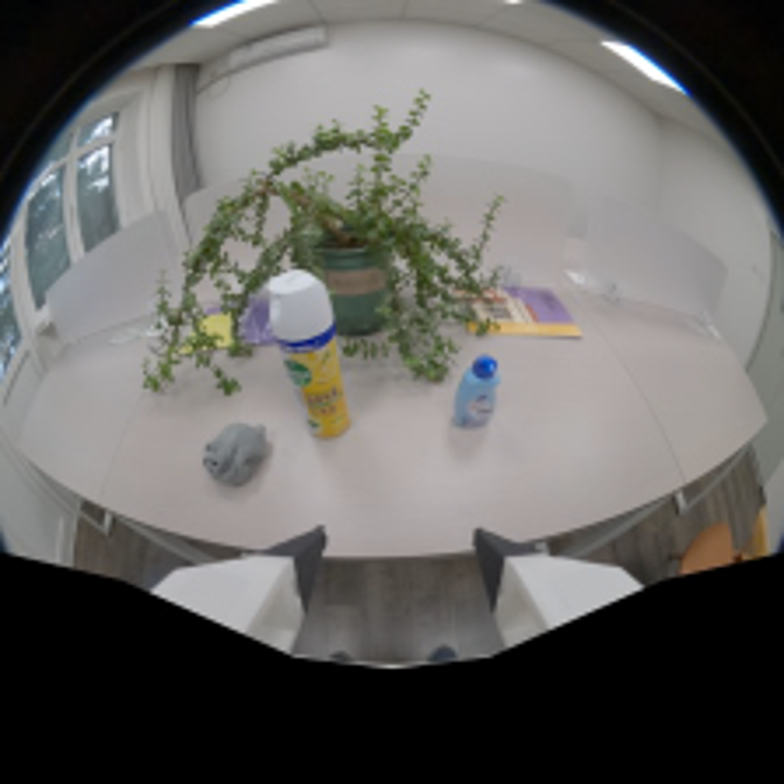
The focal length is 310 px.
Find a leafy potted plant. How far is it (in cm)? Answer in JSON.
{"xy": [393, 274], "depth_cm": 42.7}
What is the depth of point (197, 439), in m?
0.396
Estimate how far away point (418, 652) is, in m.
0.710
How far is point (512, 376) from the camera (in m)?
0.472
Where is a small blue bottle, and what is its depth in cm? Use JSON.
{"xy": [474, 400], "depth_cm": 36.2}
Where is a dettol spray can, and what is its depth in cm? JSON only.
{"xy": [299, 309], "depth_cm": 25.9}
